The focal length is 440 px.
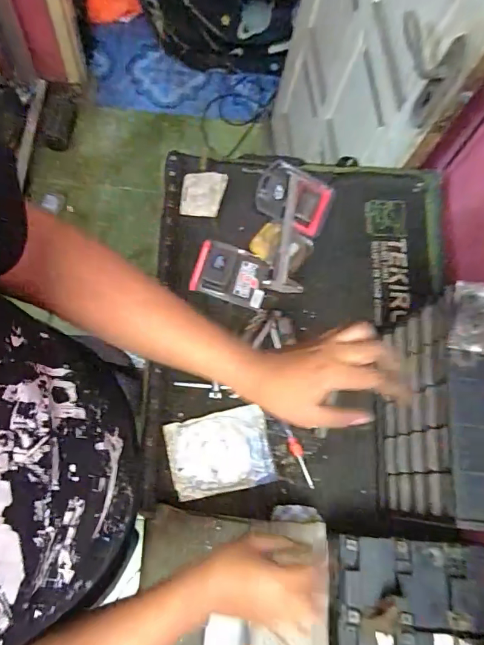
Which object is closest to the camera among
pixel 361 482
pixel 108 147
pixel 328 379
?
pixel 328 379

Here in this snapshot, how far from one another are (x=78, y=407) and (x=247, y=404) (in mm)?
386

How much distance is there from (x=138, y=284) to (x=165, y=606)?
0.32 metres

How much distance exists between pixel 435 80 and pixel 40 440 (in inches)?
32.27

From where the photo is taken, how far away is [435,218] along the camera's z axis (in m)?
0.92

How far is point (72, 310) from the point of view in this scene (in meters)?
0.42

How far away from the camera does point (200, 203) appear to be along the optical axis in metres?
0.83

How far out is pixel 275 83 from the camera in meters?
1.89

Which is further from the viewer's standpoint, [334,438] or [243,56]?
[243,56]

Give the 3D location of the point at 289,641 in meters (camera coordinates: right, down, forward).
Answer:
(0.061, 0.426, 0.545)

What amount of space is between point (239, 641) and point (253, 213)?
2.321ft

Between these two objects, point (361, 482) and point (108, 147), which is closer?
point (361, 482)

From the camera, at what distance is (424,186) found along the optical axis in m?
0.91

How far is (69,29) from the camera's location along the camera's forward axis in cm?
161.8

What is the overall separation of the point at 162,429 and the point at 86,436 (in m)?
0.33

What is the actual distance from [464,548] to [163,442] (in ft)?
1.47

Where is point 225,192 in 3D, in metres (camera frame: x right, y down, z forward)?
(-0.040, -0.228, 0.840)

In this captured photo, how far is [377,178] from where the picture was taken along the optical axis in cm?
92.5

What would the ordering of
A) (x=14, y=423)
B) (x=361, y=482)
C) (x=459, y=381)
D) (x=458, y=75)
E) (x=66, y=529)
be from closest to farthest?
(x=14, y=423), (x=66, y=529), (x=459, y=381), (x=361, y=482), (x=458, y=75)

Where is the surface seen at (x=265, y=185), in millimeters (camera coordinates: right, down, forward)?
(34, -242, 854)

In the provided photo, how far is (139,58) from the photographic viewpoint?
1.85 m

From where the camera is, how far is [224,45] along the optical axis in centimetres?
185.5
